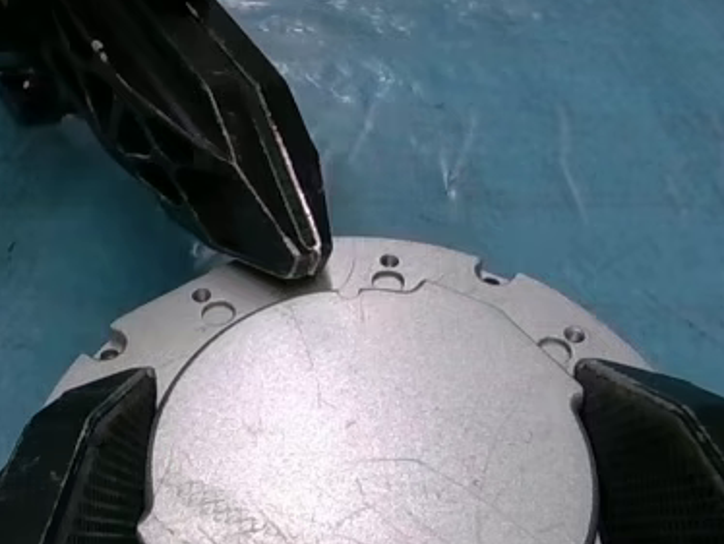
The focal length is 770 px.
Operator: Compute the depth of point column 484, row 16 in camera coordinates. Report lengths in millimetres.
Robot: About 284 millimetres
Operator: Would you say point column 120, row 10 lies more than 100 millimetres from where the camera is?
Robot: Yes
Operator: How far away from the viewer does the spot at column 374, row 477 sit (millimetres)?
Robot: About 88 millimetres
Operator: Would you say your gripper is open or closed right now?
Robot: Open, with fingers spread apart
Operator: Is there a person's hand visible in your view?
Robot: No, there is no hand in view.
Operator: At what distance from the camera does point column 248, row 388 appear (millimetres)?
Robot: About 97 millimetres
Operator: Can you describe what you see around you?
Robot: A round, silver-grey metal part with small holes near its rim fills the lower middle of the view, with a smooth, lightly scratched raised area at its centre. Black fingers sit around it at the left, right and upper left. Behind it is a blue surface with some shiny, wrinkled-looking patches.
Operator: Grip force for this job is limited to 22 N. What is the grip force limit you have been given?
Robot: 22 N
